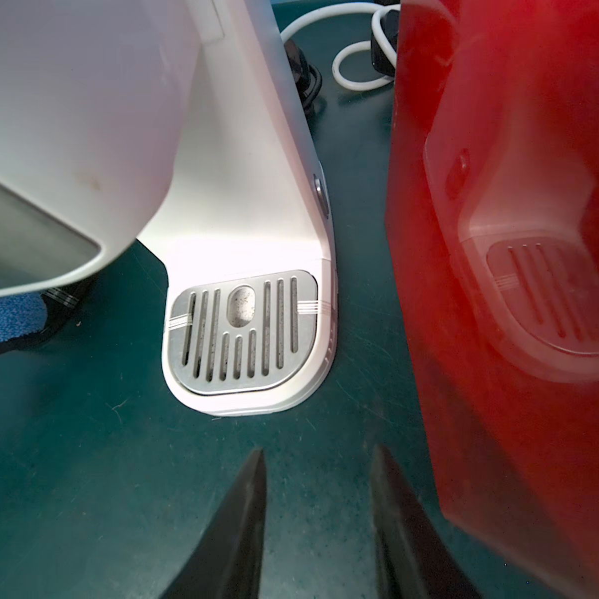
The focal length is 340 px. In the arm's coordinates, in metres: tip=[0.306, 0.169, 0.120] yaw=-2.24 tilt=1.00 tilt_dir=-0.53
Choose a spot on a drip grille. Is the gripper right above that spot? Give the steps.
Drip grille: at (247, 331)
Going straight down, the gripper lands at: (352, 491)
Offset right in the picture ≈ -0.060 m
Offset up in the picture ≈ 0.084 m
Picture right, in the arm's axes = (cos(yaw), sin(yaw)) = (cos(-2.24), sin(-2.24)) = (-0.620, -0.784)
Picture up, in the arm's axes = (-sin(yaw), cos(yaw)) = (0.784, -0.620)
Move = offset right * picture right + offset up * picture up = -0.060 * (-0.620, -0.784) + 0.084 * (0.784, -0.620) = (0.103, -0.005) m
Target = tip + move = (0.306, 0.169) + (0.103, -0.005) = (0.409, 0.164) m
Distance to move = sqrt(0.103^2 + (-0.005)^2) = 0.103 m
Lined up (within 0.02 m)? 0.103 >= 0.02, so no
